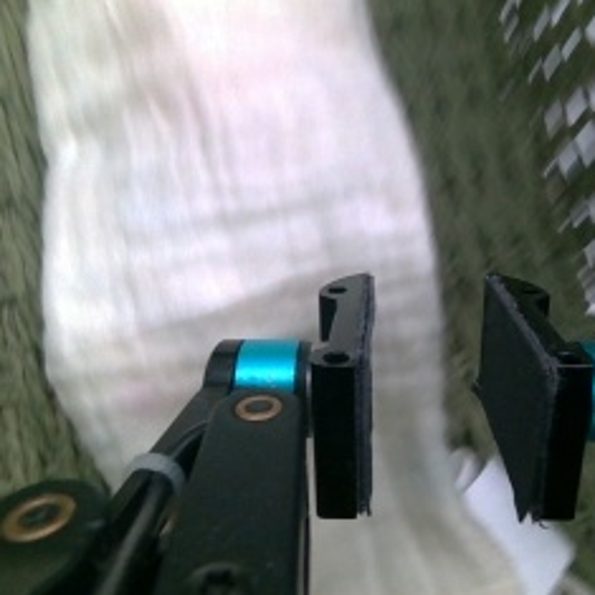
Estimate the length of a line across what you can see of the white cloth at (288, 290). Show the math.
Physical span ~ 9.5 cm
Opposite edges: (47, 349), (434, 256)
Apparent span = sqrt((434 - 47)**2 + (349 - 256)**2) = 398 px
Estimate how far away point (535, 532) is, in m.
0.15
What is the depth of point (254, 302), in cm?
11.9
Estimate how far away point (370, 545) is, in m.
0.12
